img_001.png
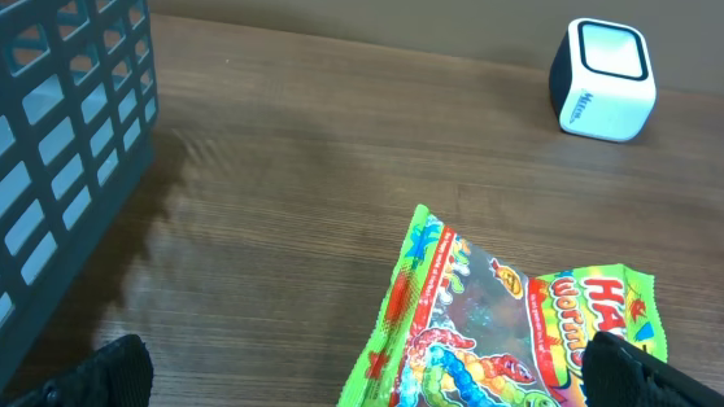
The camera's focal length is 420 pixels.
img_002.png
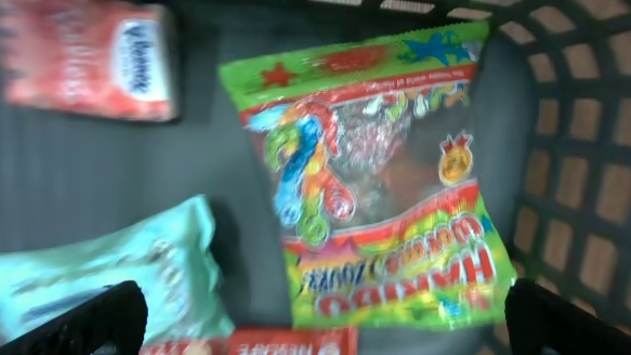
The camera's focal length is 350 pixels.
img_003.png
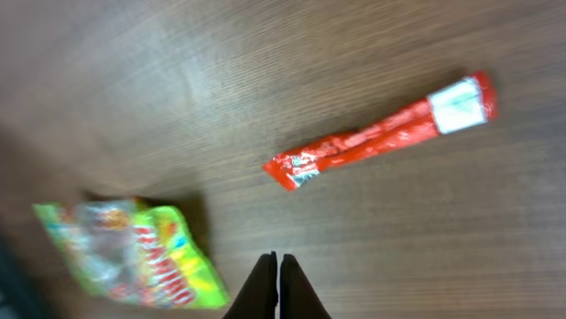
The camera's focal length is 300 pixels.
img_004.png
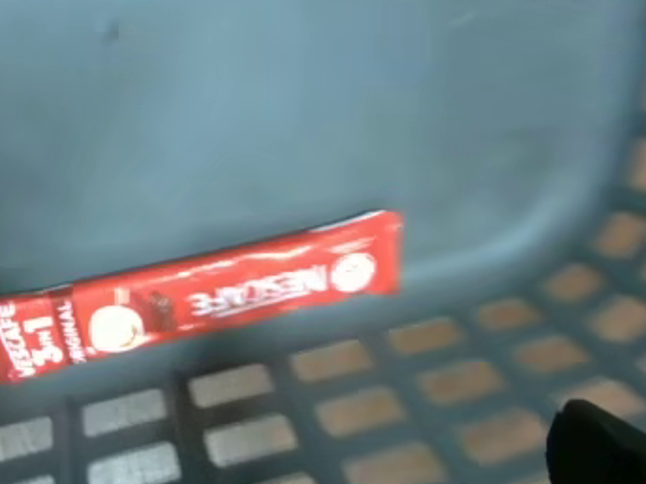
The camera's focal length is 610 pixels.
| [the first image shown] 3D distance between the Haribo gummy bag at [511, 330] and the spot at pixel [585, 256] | 0.13 m |
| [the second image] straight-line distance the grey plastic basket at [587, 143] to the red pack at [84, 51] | 0.24 m |
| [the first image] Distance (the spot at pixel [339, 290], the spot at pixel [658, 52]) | 0.57 m |
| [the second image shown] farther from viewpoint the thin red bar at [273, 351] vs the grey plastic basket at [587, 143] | the thin red bar |
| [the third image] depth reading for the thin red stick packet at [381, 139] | 0.21 m |
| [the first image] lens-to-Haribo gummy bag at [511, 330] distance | 0.24 m |
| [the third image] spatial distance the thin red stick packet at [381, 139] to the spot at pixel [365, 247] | 0.10 m |
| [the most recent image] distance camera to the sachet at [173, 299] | 0.20 m |
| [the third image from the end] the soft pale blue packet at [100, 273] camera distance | 0.19 m |
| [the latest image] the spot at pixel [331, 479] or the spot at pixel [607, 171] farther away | the spot at pixel [607, 171] |
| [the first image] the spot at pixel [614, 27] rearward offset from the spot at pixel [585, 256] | 0.15 m |
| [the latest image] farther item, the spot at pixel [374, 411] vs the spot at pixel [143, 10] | the spot at pixel [374, 411] |
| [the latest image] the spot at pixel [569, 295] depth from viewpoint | 0.24 m |
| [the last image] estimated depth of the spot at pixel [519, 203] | 0.25 m |
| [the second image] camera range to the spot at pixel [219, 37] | 0.19 m |
